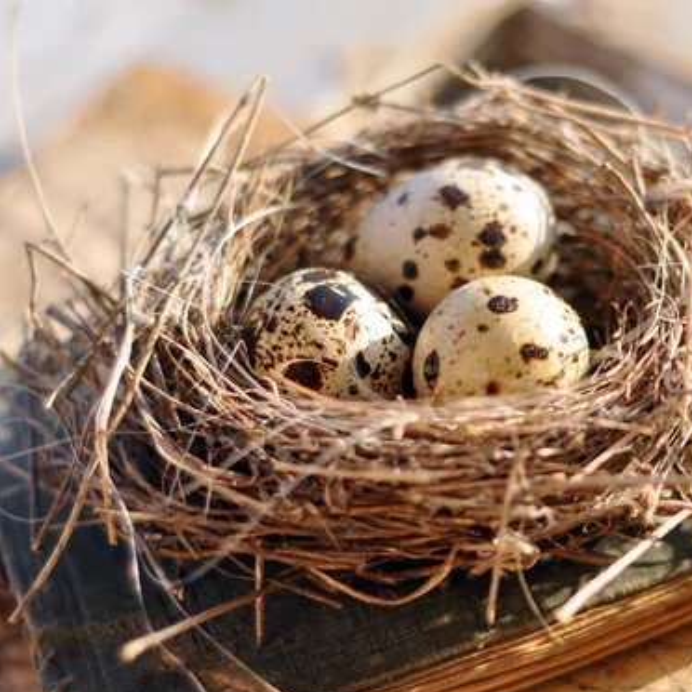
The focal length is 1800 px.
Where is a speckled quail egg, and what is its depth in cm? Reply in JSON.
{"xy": [454, 231], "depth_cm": 28.7}
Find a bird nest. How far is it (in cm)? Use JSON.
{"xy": [434, 456], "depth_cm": 25.1}
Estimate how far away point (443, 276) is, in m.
0.289
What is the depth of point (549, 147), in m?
0.308
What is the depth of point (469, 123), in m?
0.309
